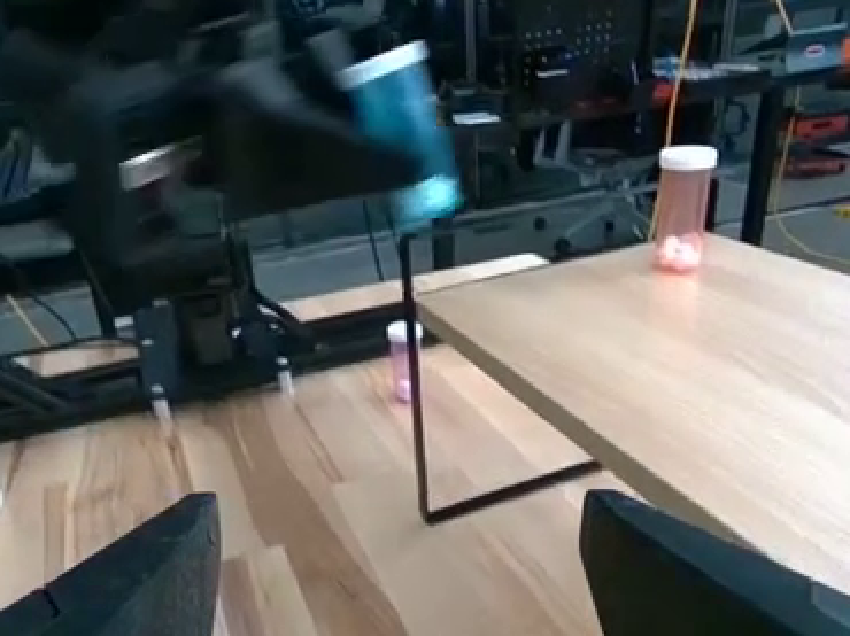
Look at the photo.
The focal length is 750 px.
Prompt: State the distance between the gripper fingertips and the pink bottle seen at x=685, y=161.
Response: About 342 mm.

